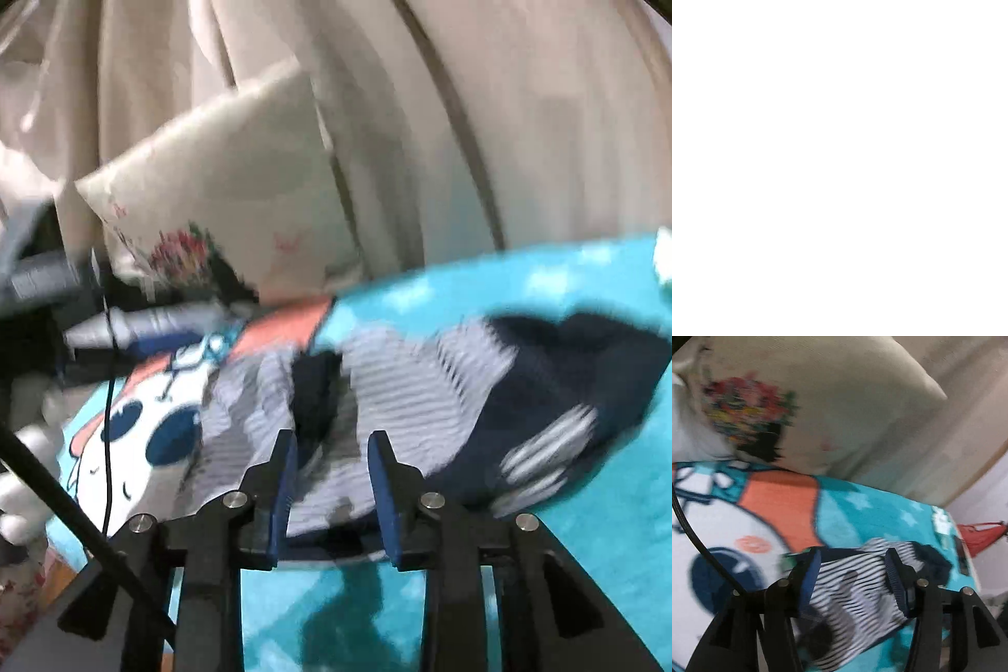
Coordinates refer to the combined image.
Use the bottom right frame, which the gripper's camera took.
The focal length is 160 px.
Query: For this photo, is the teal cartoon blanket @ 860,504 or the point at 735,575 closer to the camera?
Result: point at 735,575
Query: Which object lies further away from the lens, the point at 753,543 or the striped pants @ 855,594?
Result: point at 753,543
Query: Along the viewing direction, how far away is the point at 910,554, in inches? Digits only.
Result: 10.3
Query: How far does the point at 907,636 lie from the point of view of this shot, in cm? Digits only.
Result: 17.8
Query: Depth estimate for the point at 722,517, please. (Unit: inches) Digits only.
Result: 7.3
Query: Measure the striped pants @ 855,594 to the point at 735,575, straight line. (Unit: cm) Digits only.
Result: 15.0
